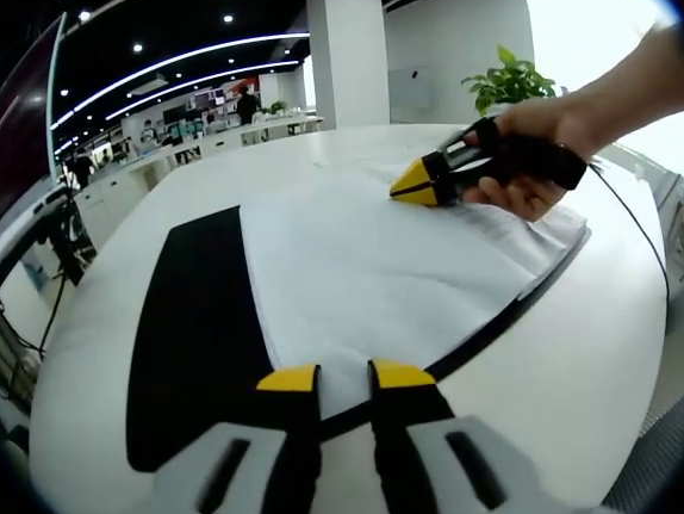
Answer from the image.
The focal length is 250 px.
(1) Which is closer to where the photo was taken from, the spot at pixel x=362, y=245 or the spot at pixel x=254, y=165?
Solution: the spot at pixel x=362, y=245
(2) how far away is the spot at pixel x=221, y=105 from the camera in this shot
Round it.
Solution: approx. 3.86m
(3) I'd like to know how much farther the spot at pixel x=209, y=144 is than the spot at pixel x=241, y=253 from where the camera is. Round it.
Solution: approx. 1.65m
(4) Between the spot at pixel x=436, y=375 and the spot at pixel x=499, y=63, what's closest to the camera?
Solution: the spot at pixel x=436, y=375
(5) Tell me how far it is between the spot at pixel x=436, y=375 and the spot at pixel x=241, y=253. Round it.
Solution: approx. 0.20m
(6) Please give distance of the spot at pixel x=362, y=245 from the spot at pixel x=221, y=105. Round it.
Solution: approx. 5.28m
